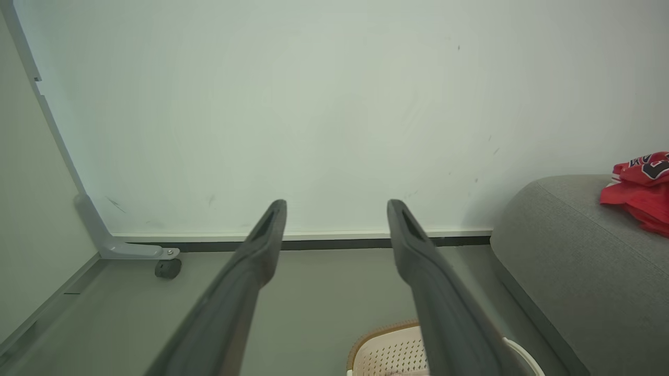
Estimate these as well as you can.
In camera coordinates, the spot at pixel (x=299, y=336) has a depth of 56.5 cm.
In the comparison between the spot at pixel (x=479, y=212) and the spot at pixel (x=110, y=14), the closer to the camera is the spot at pixel (x=110, y=14).
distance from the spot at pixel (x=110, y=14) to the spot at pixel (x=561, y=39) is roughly 97.8 cm
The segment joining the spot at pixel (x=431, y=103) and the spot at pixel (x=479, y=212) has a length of 39.4 cm.
